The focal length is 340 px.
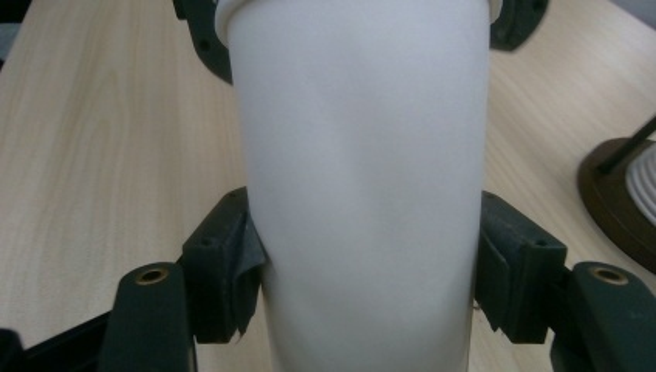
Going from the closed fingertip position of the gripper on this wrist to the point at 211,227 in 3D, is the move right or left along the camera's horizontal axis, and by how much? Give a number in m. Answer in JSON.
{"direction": "left", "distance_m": 0.034}

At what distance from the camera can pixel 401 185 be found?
63mm

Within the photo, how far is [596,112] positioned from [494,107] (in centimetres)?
8.6

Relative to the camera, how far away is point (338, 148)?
2.43 inches

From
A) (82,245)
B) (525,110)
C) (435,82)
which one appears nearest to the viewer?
(435,82)

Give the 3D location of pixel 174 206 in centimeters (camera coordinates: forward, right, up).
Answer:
(17.4, -7.9, -1.1)

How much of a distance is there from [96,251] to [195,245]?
0.123m

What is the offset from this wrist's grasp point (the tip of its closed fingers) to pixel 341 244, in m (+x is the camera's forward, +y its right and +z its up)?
(-0.046, -0.006, -0.005)

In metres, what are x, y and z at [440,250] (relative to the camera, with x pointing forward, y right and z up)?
(0.069, 0.023, -0.013)

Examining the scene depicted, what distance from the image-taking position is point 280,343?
80 mm

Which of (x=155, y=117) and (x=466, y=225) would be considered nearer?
(x=466, y=225)

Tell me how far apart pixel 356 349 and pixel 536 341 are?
0.039 m

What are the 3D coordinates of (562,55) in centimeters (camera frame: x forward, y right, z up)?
(30.6, 21.6, 12.0)

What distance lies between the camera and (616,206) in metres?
0.190

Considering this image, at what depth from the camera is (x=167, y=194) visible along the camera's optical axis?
0.178 meters

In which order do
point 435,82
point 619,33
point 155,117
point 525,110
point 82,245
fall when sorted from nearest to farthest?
point 435,82 < point 82,245 < point 155,117 < point 525,110 < point 619,33

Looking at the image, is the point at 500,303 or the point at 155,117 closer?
the point at 500,303

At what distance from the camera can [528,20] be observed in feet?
0.300

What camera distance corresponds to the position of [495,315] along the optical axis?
75mm

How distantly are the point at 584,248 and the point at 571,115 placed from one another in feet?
0.396

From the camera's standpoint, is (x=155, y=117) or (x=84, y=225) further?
(x=155, y=117)

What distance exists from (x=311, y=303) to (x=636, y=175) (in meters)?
0.222

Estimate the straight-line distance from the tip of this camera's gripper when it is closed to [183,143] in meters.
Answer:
0.132

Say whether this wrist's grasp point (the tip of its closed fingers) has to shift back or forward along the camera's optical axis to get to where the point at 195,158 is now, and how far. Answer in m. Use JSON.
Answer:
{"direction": "forward", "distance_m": 0.081}

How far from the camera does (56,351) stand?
0.188 ft

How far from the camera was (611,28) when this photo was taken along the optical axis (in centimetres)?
34.9

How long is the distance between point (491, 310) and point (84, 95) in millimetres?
252
